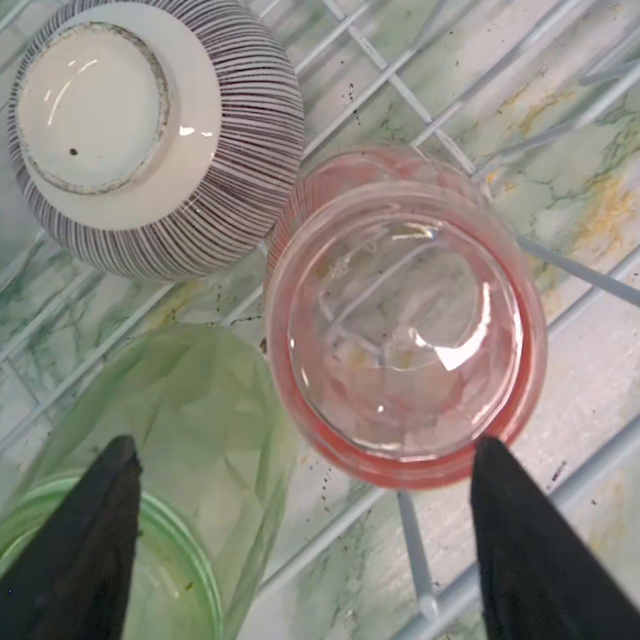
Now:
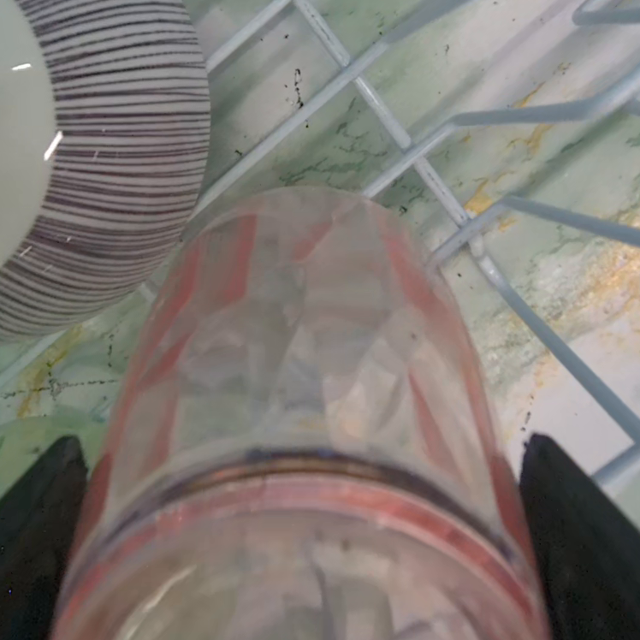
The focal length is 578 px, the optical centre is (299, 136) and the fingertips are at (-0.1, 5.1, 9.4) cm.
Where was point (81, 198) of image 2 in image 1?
[233, 157]
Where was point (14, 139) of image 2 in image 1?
[200, 116]
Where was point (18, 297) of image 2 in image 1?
[194, 224]
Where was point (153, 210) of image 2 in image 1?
[271, 172]
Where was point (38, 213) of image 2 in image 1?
[210, 164]
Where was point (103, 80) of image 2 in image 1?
[244, 86]
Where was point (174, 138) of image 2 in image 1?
[283, 126]
